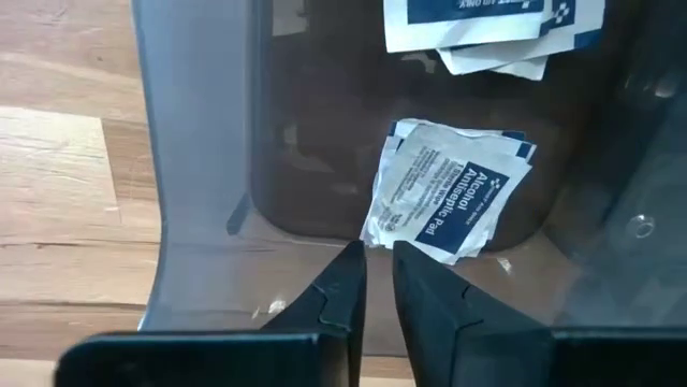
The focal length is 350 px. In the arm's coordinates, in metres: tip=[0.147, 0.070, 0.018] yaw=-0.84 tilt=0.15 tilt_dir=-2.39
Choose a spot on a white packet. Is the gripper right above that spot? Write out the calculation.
White packet: at (446, 202)
Where the gripper would land: (378, 213)
Offset right in the image ≈ 0.025 m
Offset up in the image ≈ 0.004 m
Image right, in the arm's axes = (cos(yaw), sin(yaw)) = (cos(-0.84), sin(-0.84)) = (0.667, -0.745)
Image up, in the arm's axes = (-sin(yaw), cos(yaw)) = (0.745, 0.667)
Move = offset right × image right + offset up × image up = 0.025 × (0.667, -0.745) + 0.004 × (0.745, 0.667) = (0.020, -0.016) m
New position = tip + move = (0.147, 0.070) + (0.020, -0.016) = (0.167, 0.054) m
Length of the move = √(0.020² + (-0.016)²) = 0.026 m
Lined up (within 0.02 m)? 0.026 ≥ 0.02, so no
